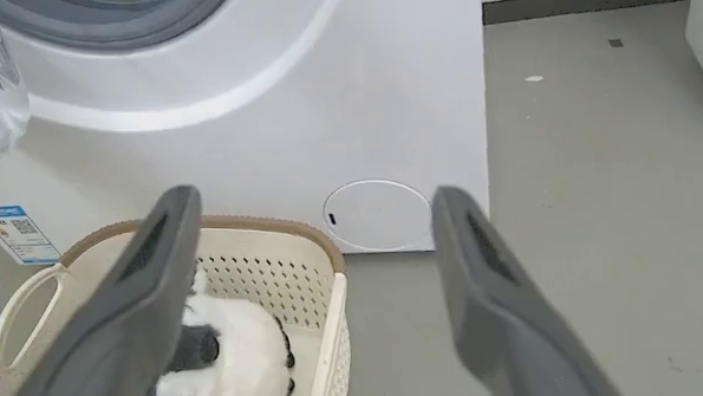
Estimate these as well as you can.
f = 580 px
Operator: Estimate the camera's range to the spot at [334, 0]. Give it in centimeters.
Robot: 44.2
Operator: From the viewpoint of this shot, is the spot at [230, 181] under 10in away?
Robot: No.
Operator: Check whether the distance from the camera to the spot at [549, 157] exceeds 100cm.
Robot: No.
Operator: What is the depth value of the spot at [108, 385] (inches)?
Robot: 2.7
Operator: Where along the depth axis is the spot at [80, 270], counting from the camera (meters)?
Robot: 0.572
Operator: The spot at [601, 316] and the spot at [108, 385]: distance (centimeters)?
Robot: 60.2
